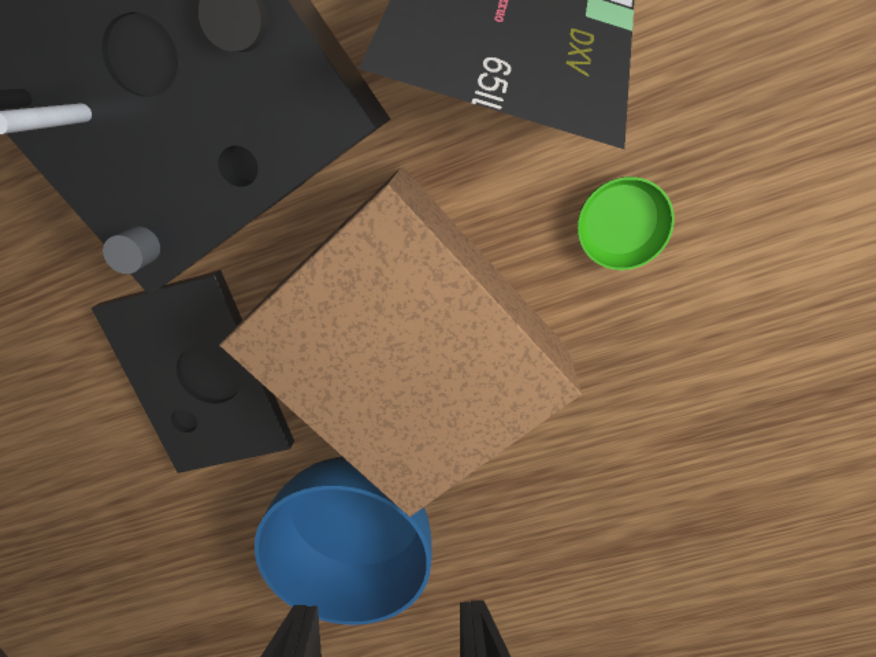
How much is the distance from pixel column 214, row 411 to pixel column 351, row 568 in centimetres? 15.2 cm.
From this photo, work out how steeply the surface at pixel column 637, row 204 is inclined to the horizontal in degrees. 0°.
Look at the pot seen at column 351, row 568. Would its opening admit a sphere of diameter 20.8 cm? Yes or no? No.
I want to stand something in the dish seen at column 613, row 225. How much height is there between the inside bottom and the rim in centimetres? 1.1 cm.
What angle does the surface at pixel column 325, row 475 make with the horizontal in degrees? 86°.
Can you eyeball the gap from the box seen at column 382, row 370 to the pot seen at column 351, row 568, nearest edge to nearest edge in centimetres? 0.7 cm.
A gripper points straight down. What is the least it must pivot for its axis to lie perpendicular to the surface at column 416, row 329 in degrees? 0°.
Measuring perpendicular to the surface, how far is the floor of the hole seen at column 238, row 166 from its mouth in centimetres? 1.7 cm.
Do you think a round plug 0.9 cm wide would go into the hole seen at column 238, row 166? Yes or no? Yes.
